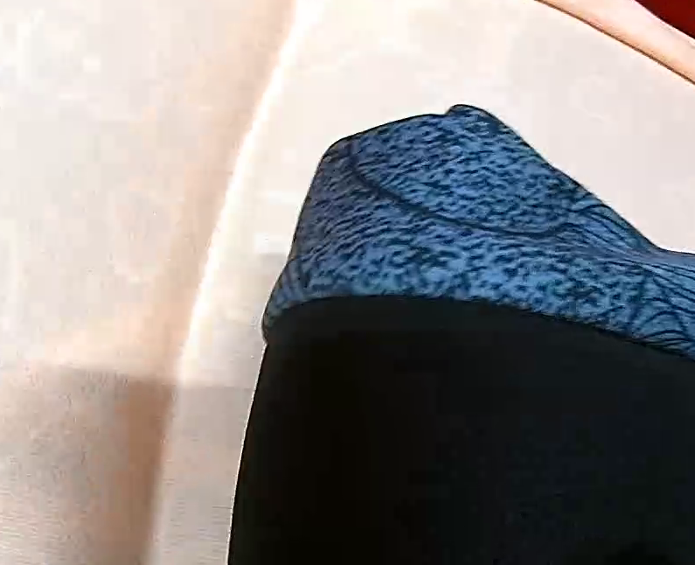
Now find how far the peach sheet @ x=14, y=207 is from the point at x=444, y=261. Round it. Not visible? Then just say "None". Answer: 0.15 m.
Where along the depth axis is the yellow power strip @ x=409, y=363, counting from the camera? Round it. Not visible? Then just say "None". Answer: None
The point at x=443, y=78 and the blue-grey speckled waistband @ x=582, y=268: distance? Round it. Not visible? Then just say "None". Answer: 0.17 m.
